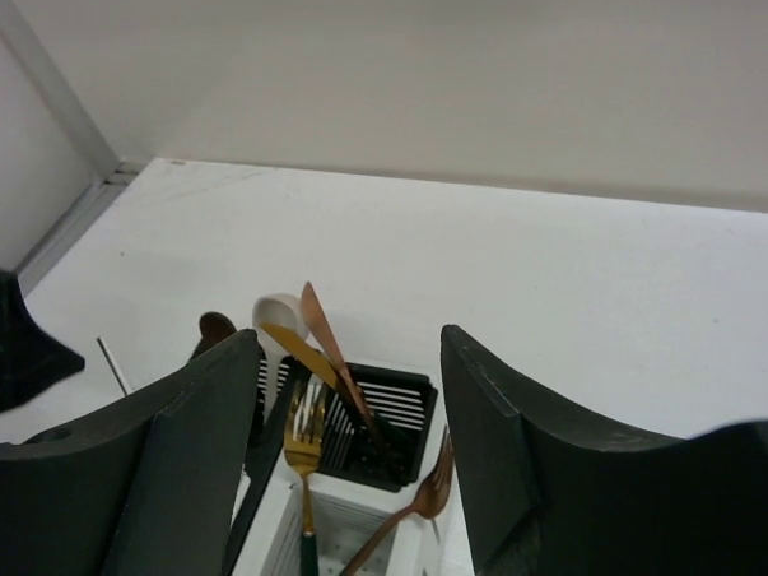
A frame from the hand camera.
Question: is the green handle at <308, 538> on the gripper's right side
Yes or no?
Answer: no

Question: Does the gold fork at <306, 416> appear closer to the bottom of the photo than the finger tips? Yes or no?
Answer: yes

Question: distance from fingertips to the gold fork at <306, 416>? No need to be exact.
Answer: 21 centimetres

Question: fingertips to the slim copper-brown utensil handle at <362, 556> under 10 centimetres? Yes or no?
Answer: no

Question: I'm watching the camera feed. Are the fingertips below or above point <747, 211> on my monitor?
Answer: below

